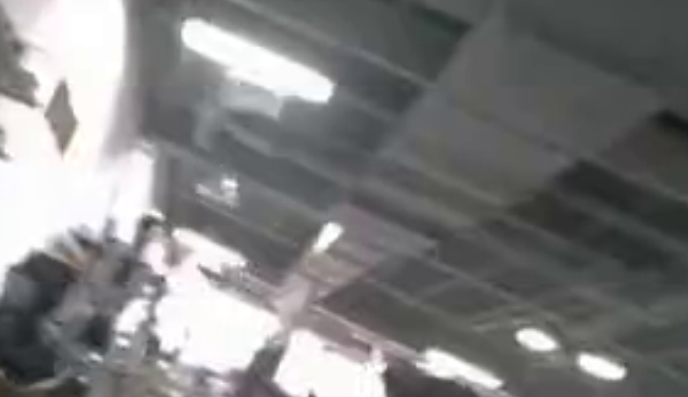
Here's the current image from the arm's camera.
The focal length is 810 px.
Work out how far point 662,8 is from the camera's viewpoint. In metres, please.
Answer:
~3.726 metres
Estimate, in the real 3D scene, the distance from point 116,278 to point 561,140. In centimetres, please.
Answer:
~278.7 centimetres
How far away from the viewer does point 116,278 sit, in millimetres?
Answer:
~4546 millimetres
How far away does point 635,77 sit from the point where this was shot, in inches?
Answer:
~168.4 inches
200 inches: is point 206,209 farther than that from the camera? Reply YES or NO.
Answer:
YES
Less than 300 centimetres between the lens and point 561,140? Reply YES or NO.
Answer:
NO
